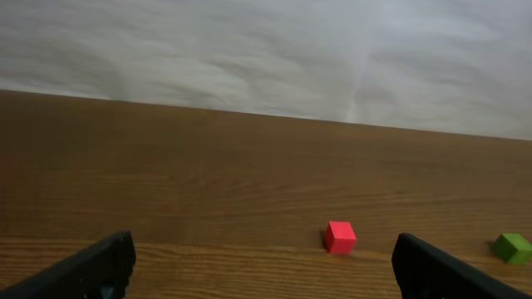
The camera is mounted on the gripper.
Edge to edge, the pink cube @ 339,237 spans 0.036 metres.
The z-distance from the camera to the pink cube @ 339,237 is 0.304 metres.
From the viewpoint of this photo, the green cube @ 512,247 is 0.330 metres away.
